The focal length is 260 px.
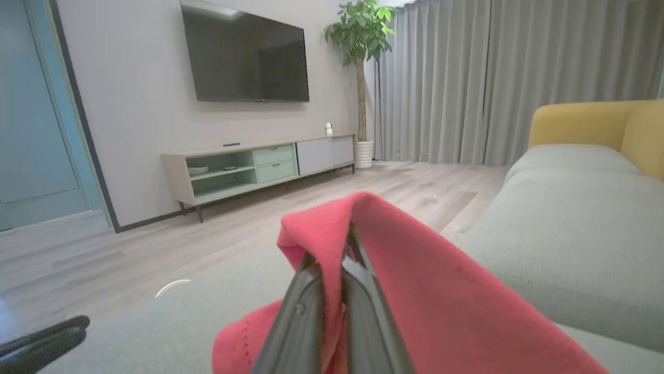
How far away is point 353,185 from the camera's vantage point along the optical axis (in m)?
2.699

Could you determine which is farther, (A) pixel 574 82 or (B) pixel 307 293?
(A) pixel 574 82

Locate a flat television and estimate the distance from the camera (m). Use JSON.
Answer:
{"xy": [245, 58], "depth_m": 2.353}

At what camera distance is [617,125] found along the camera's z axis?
1.871m

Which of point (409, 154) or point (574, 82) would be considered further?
point (409, 154)

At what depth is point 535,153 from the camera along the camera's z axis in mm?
1738

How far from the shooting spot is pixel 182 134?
2.063m

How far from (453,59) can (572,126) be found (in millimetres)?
1743

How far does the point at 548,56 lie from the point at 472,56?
78.1cm

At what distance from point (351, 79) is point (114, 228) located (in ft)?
10.252

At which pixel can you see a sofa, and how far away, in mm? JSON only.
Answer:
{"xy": [564, 234], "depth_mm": 545}

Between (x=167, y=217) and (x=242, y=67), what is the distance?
4.660ft

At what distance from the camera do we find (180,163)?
179.5 cm

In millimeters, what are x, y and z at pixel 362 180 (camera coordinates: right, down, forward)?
(341, -64, 2888)

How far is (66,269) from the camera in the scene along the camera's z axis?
1.327 metres

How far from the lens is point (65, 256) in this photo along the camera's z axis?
59.03 inches

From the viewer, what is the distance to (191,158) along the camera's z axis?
192.6 cm

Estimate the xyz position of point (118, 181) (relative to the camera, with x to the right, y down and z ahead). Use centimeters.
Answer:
(-145.9, -3.5, 176.3)

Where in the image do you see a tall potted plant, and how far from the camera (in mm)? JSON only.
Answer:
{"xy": [360, 36], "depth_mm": 3191}

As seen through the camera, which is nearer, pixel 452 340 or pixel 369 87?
pixel 452 340
